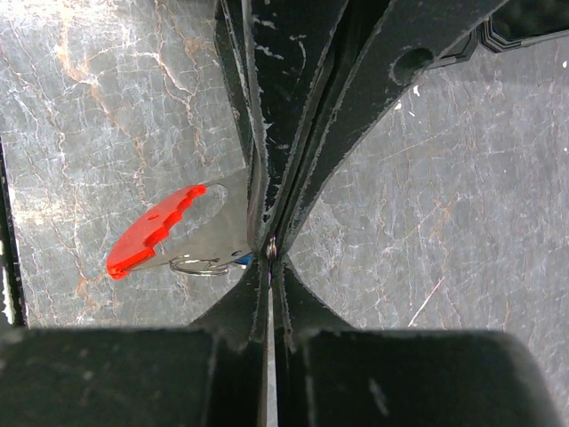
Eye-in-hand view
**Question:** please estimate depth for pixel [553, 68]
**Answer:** The distance from the camera to pixel [553, 68] is 43.1 cm.

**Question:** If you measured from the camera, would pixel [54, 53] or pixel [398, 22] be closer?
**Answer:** Checking pixel [54, 53] against pixel [398, 22], the one with less depth is pixel [398, 22].

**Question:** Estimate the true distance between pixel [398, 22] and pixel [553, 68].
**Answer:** The estimated distance from pixel [553, 68] to pixel [398, 22] is 47.3 cm.

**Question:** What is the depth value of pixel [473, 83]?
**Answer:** The distance from the camera to pixel [473, 83] comes out to 39.6 cm.

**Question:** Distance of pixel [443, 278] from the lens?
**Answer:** In this image, the depth of pixel [443, 278] is roughly 43.9 cm.

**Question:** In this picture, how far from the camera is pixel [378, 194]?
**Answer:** The camera sees pixel [378, 194] at a depth of 38.4 cm.

